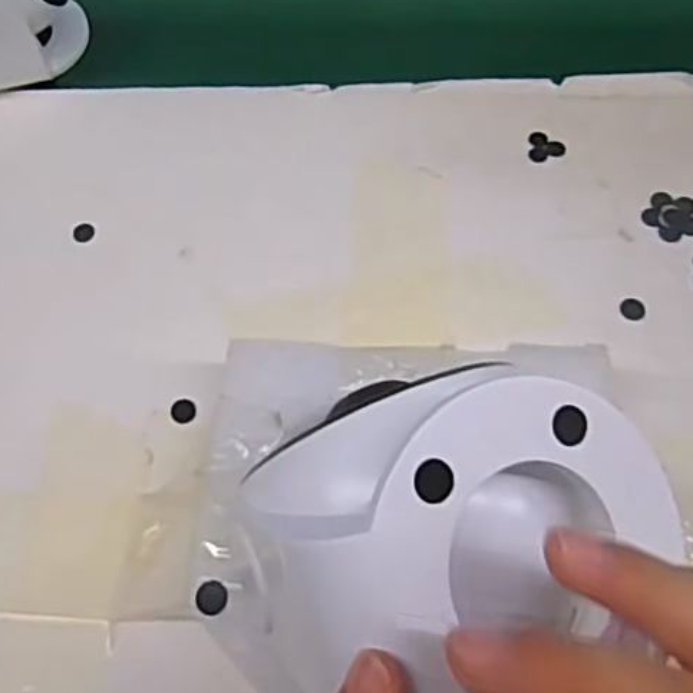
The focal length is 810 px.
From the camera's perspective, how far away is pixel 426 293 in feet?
1.21

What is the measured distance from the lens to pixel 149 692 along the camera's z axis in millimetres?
300

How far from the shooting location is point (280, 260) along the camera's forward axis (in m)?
0.38

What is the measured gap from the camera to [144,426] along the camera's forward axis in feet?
1.13

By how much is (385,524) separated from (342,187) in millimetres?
236

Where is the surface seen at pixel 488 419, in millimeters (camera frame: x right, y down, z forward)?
(34, 16, 204)

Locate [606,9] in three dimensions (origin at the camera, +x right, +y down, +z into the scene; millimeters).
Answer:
(353, -459, 1049)

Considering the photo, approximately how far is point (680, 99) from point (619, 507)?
0.28 meters

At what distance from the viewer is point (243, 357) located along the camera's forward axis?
318 millimetres

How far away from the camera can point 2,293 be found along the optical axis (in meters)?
0.38

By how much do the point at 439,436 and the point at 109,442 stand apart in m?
0.19

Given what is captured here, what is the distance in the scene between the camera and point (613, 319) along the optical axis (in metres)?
0.36

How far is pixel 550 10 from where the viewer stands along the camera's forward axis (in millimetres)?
1097

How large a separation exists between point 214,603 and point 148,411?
0.313 feet

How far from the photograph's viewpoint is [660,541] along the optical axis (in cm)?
22.2

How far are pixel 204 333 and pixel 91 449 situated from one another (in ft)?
0.22

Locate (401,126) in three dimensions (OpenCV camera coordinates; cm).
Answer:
(2.8, -11.6, 41.0)
